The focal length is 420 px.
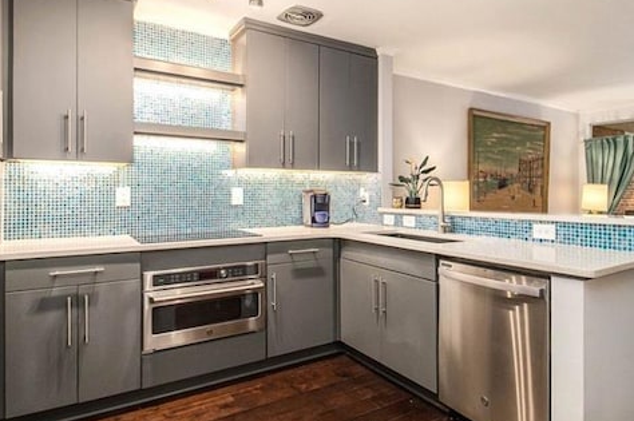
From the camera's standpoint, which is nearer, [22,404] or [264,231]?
[22,404]

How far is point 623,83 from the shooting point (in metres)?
4.82

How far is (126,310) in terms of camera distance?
231cm

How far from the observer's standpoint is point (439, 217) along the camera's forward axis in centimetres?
290

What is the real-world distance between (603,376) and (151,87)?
3036mm

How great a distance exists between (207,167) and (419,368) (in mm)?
1998

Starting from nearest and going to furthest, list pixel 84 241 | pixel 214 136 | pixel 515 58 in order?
pixel 84 241, pixel 214 136, pixel 515 58

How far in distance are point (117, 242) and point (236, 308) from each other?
82 cm

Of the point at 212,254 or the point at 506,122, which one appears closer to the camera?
the point at 212,254

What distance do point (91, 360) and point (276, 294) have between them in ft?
3.67

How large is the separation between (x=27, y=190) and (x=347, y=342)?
2.28m

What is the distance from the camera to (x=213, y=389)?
2.61m

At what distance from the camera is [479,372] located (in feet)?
6.67

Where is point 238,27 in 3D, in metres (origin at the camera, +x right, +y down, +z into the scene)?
(-0.58, -1.35, 3.06)

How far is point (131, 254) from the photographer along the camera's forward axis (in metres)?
2.33

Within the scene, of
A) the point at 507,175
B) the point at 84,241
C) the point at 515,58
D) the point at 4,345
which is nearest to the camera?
the point at 4,345

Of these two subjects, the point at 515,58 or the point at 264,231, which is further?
the point at 515,58

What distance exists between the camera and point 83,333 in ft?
7.19

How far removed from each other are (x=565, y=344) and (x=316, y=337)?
1674 millimetres

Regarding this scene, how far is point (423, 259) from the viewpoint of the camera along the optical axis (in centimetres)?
237

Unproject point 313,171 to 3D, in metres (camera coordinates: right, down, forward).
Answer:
(-0.03, -0.32, 3.47)

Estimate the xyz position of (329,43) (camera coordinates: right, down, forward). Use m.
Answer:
(0.10, -1.36, 3.38)

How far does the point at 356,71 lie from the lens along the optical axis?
3.53 meters
